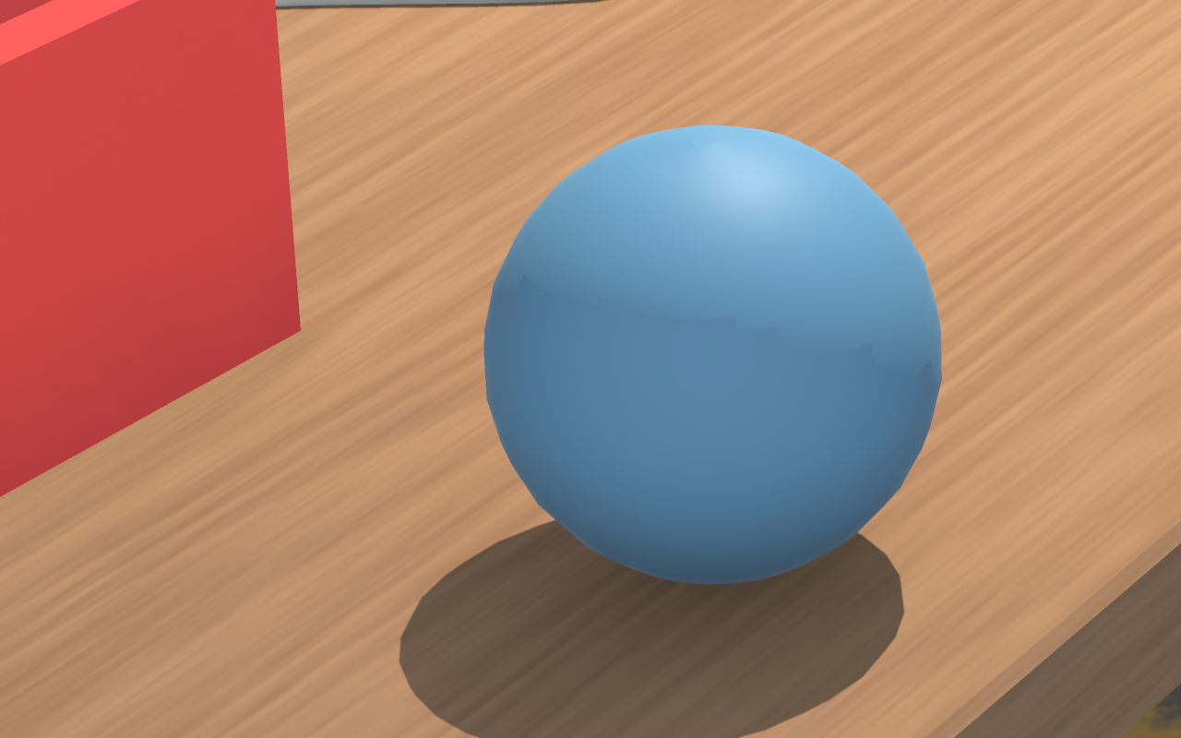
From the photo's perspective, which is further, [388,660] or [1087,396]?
[1087,396]

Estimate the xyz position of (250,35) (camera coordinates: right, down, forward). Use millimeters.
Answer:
(-59, -58, 903)

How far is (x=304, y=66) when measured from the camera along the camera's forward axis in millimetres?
1052

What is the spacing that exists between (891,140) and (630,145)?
0.621ft

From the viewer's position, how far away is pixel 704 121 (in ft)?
3.330

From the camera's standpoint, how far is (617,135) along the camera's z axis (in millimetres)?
1011

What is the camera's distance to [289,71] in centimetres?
105.0

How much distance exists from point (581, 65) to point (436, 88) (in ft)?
0.099

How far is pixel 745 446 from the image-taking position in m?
0.794

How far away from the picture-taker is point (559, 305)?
2.630 ft

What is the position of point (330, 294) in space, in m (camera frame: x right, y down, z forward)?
(-0.048, -0.014, 0.947)

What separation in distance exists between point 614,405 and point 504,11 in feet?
0.954

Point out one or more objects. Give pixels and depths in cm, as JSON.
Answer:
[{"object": "ball", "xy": [712, 354], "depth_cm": 79.1}]

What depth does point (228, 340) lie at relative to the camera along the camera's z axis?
3.010 ft

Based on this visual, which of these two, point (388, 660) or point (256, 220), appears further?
point (256, 220)

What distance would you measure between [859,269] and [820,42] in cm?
25.3

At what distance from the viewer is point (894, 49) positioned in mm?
1045
